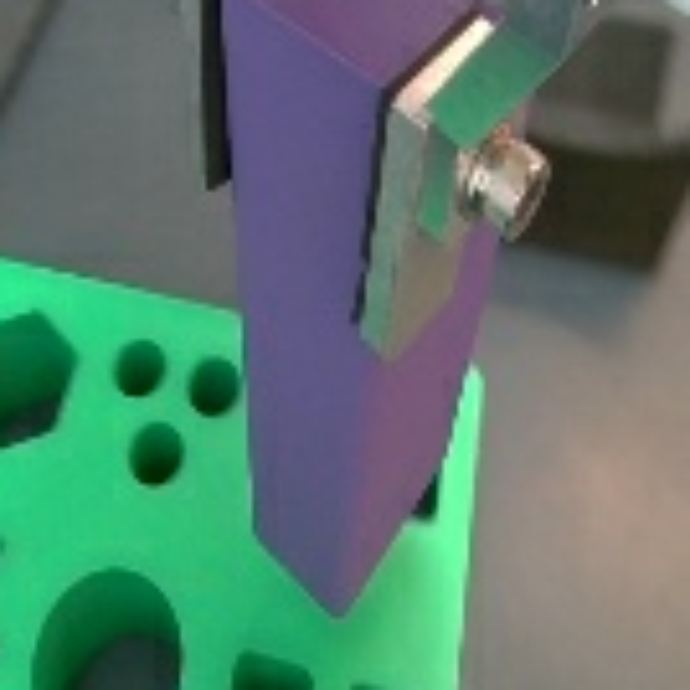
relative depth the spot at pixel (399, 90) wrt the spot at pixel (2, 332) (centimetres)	-21.4
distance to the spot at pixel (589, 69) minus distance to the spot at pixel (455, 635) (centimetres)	17.7
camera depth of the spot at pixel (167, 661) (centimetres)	31.9
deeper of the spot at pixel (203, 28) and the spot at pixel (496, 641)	spot at pixel (496, 641)
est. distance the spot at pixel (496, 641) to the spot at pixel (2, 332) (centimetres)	23.1
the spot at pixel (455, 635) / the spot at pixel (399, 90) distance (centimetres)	19.5
